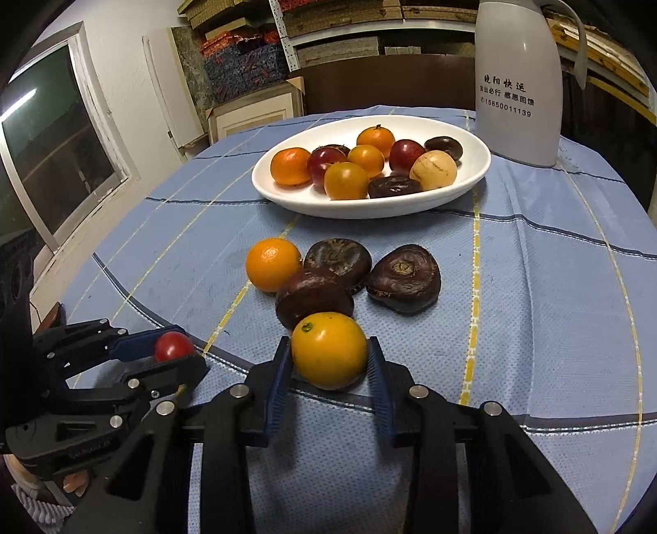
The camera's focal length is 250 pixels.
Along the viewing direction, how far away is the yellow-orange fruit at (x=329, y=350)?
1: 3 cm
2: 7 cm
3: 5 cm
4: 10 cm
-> 4
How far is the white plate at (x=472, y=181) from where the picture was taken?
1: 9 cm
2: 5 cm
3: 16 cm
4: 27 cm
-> 3
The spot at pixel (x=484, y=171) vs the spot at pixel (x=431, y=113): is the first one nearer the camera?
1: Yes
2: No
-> 1
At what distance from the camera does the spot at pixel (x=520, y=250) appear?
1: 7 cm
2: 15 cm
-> 2
